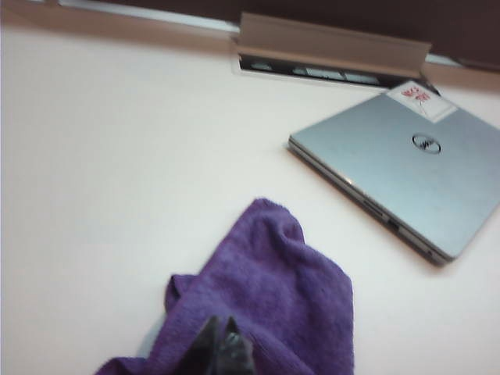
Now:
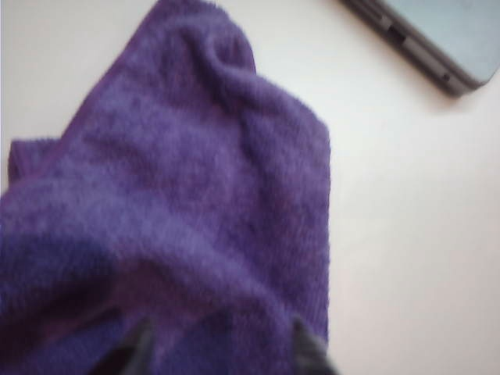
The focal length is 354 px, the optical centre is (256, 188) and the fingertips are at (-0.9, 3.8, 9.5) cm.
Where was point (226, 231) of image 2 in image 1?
[287, 340]
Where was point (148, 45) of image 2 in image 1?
[243, 226]
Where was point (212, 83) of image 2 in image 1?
[280, 249]
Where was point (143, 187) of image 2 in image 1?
[238, 307]
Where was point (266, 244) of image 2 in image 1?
[312, 350]
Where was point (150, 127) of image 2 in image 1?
[244, 271]
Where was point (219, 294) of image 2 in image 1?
[286, 370]
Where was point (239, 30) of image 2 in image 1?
[295, 220]
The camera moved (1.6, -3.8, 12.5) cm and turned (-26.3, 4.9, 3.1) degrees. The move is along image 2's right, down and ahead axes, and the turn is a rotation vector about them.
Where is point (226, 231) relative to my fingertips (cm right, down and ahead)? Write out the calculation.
In image 1: (287, 340)
Lens distortion: small
Without the rotation = (287, 340) rotated by (26.3, -4.9, -3.1) degrees = (258, 168)
Shift in y = 168 - 231 = -63 px
Pixels from centre = 168 - 188 = -20 px
Depth = (focal length · move down - pixels from centre · move ahead) / shift = (354 · (-3.8) - (-20) · 12.5) / (-63) = (-1345.2 - (-250)) / (-63) = -1095.2 / (-63) = 17.4 cm
Right of the camera = (x - centre x) · depth / focal length = (226 - 256) · 17.4 / 354 = -1.5 cm
Down from the camera = (y - centre y) · depth / focal length = (231 - 188) · 17.4 / 354 = 2.1 cm
From the fingertips = (right, down, depth) - fingertips = (-1.5, 2.1, 17.4) - (-0.9, 3.8, 9.5) = (-0.6, -1.7, 7.9) cm
If I closed now, would that point be between the fingertips? no
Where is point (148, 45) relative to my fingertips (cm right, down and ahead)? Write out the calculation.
In image 1: (243, 226)
Lens distortion: small
Without the rotation = (243, 226) rotated by (26.3, -4.9, -3.1) degrees = (208, 59)
Shift in x = 208 - 148 = 60 px
Pixels from centre = 208 - 256 = -48 px
Depth = (focal length · move right - pixels from centre · move ahead) / shift = (354 · 1.6 - (-48) · 12.5) / 60 = (566.4 - (-600)) / 60 = 1166.4 / 60 = 19.4 cm
Right of the camera = (x - centre x) · depth / focal length = (148 - 256) · 19.4 / 354 = -5.9 cm
Down from the camera = (y - centre y) · depth / focal length = (45 - 188) · 19.4 / 354 = -7.8 cm
From the fingertips = (right, down, depth) - fingertips = (-5.9, -7.8, 19.4) - (-0.9, 3.8, 9.5) = (-5.0, -11.6, 9.9) cm
If I closed now, would that point be between the fingertips? no
